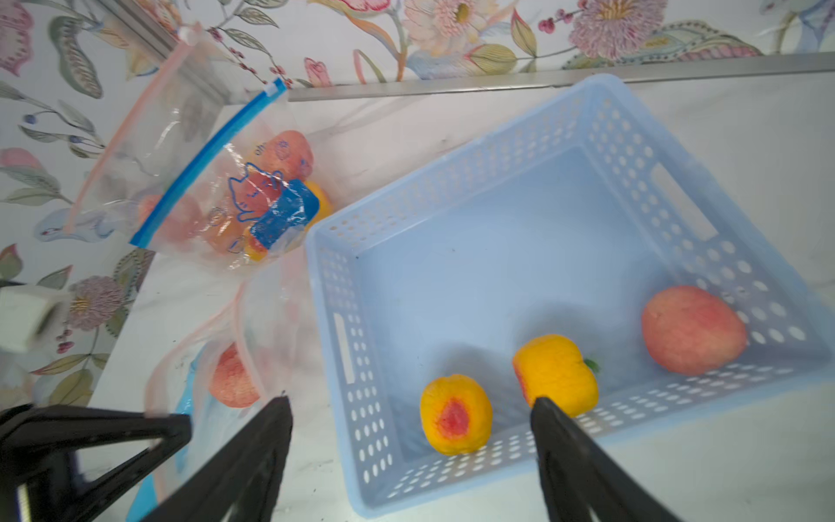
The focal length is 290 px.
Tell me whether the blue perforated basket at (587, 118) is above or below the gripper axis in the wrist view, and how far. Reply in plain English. Roughly 68 millimetres up.
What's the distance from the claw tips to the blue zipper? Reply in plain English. I'd put it at 364 millimetres.
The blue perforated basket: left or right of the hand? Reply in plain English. right
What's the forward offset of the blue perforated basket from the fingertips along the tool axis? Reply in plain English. Roughly 254 millimetres ahead of the tips.
